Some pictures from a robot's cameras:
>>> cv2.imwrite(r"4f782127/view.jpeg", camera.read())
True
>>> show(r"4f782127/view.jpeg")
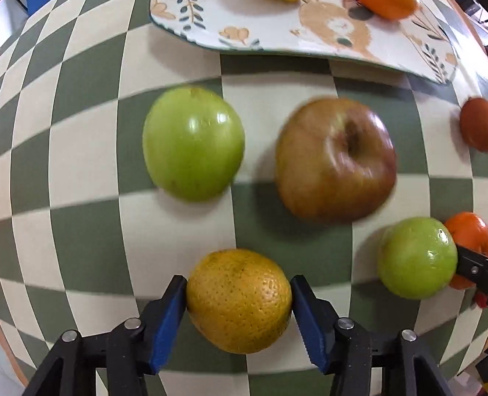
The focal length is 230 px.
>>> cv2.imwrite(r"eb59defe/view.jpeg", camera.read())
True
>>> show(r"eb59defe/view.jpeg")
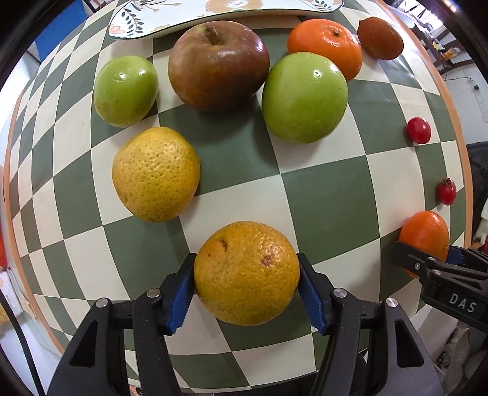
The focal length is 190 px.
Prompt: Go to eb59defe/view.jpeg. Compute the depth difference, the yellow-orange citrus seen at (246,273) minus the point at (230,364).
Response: -0.057 m

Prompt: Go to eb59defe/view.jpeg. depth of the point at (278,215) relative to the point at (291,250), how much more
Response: 0.034 m

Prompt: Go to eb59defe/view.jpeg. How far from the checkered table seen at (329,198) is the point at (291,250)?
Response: 0.057 m

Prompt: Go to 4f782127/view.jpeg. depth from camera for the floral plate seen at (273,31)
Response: 0.131 m

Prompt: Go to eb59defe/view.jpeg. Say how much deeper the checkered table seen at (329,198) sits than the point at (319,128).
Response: 0.040 m

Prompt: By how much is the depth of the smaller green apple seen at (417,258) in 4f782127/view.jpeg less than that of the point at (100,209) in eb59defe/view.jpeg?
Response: 0.032 m

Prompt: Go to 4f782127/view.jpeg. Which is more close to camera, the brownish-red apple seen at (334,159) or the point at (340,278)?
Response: The brownish-red apple seen at (334,159)

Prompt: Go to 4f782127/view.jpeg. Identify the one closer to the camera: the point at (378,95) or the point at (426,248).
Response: The point at (426,248)

